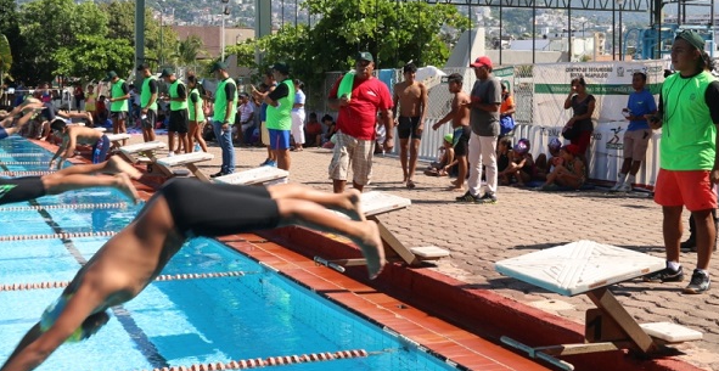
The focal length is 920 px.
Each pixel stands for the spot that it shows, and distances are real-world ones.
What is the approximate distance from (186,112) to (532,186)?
6416 mm

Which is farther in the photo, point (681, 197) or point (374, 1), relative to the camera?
point (374, 1)

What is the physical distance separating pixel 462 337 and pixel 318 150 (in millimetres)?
14493

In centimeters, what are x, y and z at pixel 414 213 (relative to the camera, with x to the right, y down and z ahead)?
(62, 32, 1046)

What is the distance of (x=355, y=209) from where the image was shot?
14.6ft

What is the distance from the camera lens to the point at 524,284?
22.2 feet

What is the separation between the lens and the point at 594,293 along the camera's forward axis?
485cm

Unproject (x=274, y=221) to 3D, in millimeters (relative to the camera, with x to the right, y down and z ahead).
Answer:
(-385, 165, 4150)

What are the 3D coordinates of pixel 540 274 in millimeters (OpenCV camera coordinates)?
(983, 482, 5045)

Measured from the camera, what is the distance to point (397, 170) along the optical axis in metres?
15.6

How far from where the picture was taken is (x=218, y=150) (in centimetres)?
2020

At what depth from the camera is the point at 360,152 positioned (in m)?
10.2

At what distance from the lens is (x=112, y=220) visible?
1212cm

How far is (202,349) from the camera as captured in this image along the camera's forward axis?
6.51m

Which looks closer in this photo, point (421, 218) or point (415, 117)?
point (421, 218)

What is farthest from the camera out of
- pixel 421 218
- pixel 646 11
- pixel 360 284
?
pixel 646 11

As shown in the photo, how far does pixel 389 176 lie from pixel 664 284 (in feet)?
26.7

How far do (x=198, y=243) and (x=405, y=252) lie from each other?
380 cm

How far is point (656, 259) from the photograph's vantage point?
511cm

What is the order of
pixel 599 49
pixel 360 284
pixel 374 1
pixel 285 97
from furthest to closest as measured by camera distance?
pixel 599 49 → pixel 374 1 → pixel 285 97 → pixel 360 284

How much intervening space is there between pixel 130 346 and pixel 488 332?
259 cm

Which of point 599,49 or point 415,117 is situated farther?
point 599,49

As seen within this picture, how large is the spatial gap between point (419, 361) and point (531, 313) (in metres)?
0.77
